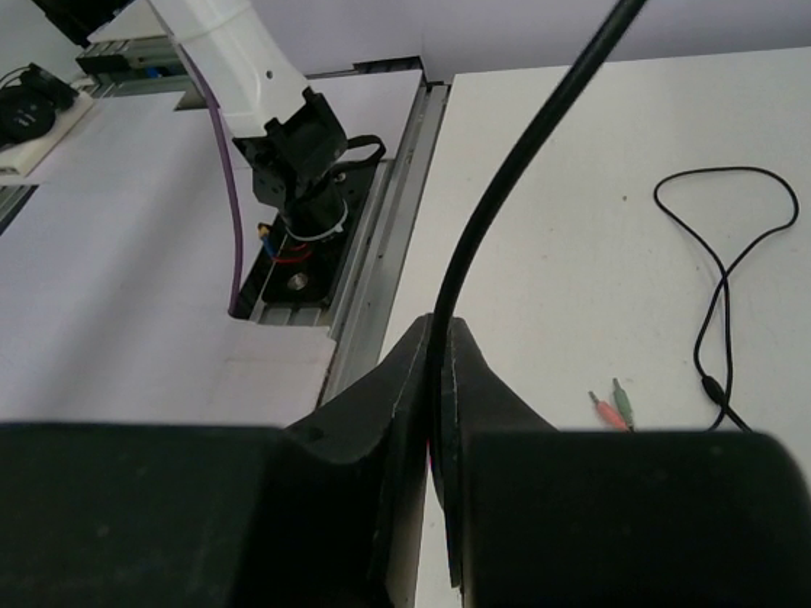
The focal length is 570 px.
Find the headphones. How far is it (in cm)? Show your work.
Location: (31, 103)
Endpoints: (38, 67), (38, 137)
Size in the image = 137 - 67 = 70 px
Actual size: about 10.0 cm
Distance = focal length * actual size / size in the image = 570 * 10.0 / 70 = 81.4 cm
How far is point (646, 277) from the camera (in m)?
0.48
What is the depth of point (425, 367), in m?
0.11
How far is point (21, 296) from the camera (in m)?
0.62
